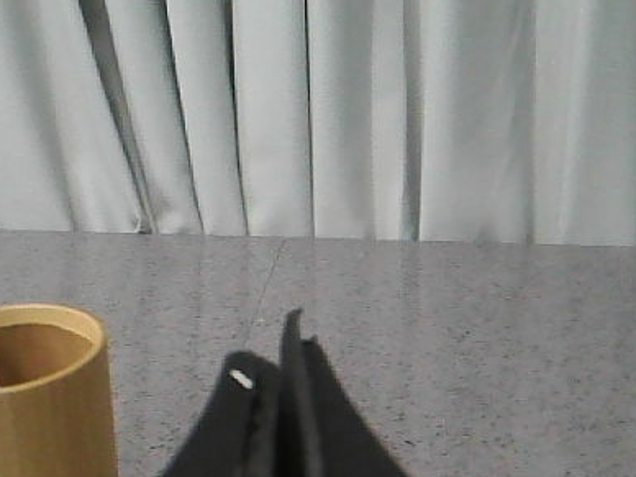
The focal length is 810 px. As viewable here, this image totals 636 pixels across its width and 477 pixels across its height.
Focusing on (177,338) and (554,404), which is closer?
(554,404)

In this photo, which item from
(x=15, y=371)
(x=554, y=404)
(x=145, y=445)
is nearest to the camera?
(x=15, y=371)

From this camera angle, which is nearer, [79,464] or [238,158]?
[79,464]

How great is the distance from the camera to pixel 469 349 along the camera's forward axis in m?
0.616

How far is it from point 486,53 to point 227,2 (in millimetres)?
258

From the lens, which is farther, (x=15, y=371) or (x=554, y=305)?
(x=554, y=305)

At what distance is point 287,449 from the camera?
0.315ft

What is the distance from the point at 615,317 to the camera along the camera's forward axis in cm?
67.1

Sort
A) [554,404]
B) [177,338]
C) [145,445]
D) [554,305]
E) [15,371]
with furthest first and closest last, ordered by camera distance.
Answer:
[554,305] → [177,338] → [554,404] → [145,445] → [15,371]

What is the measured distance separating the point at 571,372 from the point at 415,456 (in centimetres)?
15.5

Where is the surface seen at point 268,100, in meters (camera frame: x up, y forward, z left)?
(0.138, 0.799, 0.050)

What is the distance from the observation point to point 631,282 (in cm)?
73.5

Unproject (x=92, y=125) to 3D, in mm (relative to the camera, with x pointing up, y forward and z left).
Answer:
(117, 822, 234)

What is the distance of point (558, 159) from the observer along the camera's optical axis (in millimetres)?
807

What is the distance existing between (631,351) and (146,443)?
35.6 centimetres

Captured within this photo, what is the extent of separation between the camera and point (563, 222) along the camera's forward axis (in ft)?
2.695

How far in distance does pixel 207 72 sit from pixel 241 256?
188 mm

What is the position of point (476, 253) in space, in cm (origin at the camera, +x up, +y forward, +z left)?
(-1.4, 80.5, -15.4)

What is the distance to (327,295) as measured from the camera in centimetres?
70.9

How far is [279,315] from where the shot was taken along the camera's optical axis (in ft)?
2.199

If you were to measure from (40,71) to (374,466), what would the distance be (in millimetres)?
820

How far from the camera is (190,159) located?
838 millimetres

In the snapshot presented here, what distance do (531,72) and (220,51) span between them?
305 millimetres
